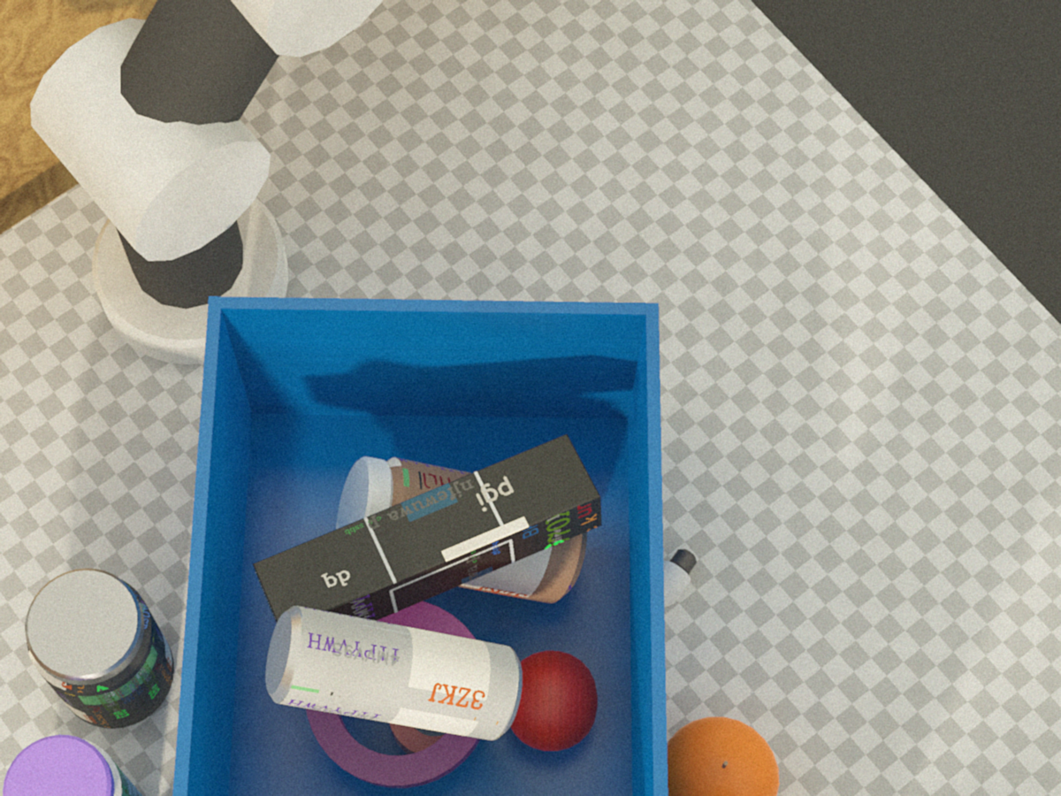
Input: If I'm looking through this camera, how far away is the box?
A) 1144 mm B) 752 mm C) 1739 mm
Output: A
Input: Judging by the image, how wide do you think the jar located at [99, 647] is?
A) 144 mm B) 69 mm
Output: B
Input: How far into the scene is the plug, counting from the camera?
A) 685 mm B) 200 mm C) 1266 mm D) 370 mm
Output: C
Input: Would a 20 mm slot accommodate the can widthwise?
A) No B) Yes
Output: A
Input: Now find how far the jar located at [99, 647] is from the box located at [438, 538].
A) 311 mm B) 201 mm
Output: B
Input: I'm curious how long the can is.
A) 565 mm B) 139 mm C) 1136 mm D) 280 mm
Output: B
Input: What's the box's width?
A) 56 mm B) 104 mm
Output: A
